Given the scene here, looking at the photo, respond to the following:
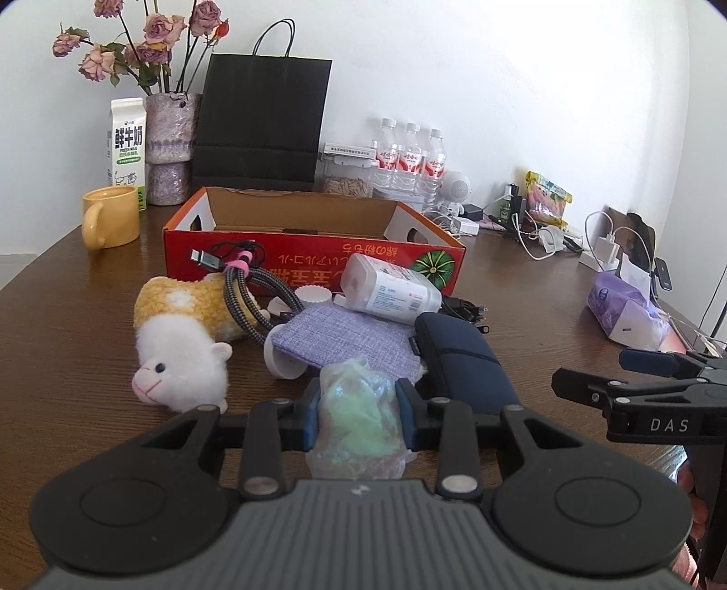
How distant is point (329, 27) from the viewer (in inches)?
22.81

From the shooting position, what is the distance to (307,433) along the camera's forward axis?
94mm

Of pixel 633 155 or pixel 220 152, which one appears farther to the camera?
pixel 633 155

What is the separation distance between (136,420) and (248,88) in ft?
2.03

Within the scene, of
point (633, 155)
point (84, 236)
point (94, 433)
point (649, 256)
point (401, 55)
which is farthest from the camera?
point (649, 256)

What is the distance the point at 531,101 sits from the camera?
2.485 ft

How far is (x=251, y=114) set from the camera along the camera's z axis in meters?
0.56

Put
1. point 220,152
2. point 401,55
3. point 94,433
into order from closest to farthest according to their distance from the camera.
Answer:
1. point 94,433
2. point 220,152
3. point 401,55

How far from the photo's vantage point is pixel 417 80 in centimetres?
68.5

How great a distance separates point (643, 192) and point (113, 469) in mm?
1649

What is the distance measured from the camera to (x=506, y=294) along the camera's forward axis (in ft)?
1.52

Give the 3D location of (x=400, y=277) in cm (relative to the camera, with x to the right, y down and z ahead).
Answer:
(3.6, -2.5, 31.5)

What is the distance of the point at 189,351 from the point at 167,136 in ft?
1.85

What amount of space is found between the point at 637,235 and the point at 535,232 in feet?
2.15

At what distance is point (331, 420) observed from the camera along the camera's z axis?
0.369 feet

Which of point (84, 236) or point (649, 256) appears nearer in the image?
point (84, 236)

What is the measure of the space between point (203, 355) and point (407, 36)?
825 mm

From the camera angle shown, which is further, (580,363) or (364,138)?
(364,138)

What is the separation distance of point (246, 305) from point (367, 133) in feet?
2.12

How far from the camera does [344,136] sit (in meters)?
0.73

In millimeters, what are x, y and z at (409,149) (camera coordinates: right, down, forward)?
(114, -367, 744)

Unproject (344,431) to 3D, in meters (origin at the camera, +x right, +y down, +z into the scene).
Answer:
(-0.006, 0.044, 0.111)

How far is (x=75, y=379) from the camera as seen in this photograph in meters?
0.19
